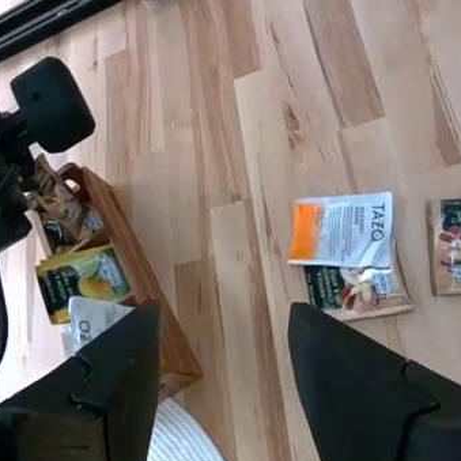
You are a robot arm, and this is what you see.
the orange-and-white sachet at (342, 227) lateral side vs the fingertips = Right.
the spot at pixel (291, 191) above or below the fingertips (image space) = Above.
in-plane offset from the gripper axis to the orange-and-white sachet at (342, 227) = Right by 11.4 centimetres and down by 5.5 centimetres.
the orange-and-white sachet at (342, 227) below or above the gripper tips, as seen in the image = Above.
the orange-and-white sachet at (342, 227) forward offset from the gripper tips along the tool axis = 25.9 centimetres.
